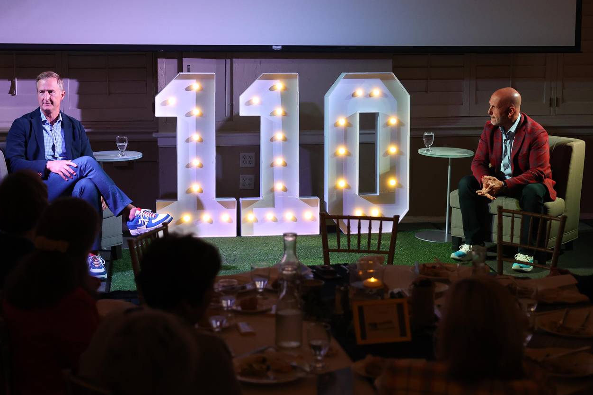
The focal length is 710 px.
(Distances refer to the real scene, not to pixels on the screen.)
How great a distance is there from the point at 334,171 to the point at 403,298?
326cm

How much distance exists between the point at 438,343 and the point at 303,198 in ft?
12.5

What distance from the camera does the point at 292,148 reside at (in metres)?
5.15

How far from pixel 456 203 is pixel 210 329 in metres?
3.37

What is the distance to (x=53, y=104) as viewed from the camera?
15.0ft

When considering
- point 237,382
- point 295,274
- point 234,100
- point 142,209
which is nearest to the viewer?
point 237,382

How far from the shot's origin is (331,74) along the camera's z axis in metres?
5.63

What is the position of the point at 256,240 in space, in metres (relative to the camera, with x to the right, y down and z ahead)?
(-0.31, 0.33, 5.48)

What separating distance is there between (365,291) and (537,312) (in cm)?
56

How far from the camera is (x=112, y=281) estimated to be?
4.45 m

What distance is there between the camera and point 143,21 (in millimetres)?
5295

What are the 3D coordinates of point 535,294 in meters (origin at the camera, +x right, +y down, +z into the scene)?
(0.74, 0.30, 2.20)

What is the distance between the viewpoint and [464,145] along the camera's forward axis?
608 cm

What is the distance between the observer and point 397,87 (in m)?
5.24

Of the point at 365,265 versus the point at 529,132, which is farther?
the point at 529,132

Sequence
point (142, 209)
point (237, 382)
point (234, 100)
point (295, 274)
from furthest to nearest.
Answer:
1. point (234, 100)
2. point (142, 209)
3. point (295, 274)
4. point (237, 382)

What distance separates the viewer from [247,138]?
5623mm

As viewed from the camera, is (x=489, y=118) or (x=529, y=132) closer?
(x=529, y=132)

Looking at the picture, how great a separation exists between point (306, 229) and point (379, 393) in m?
3.76

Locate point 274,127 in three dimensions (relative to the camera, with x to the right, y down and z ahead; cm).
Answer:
(-16, -51, 512)

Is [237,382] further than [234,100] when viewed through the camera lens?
No

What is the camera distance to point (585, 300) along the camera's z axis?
2382 millimetres

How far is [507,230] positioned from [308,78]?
6.38ft
